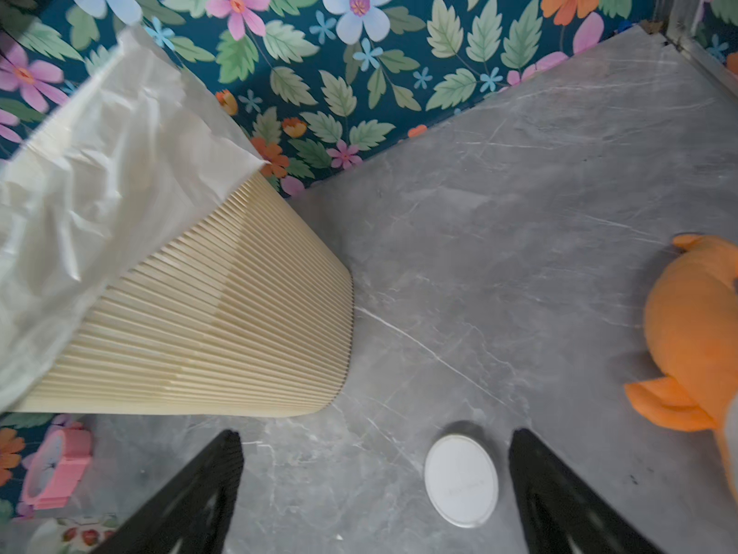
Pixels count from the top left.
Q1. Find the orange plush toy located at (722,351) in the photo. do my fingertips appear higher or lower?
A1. Lower

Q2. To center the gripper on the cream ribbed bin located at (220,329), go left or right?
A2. Left

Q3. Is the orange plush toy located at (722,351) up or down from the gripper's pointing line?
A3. Down

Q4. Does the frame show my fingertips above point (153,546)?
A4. Yep

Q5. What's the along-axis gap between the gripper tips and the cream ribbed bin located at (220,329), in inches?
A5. 4.6 in

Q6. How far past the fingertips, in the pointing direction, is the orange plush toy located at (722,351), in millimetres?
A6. 88 mm

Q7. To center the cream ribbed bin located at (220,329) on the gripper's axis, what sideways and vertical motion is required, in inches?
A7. Left: 4.2 in, then down: 1.9 in

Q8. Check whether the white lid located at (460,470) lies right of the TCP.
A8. Yep

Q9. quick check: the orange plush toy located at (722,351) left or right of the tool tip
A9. Right

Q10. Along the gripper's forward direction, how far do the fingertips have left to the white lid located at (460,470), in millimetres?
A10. 111 mm

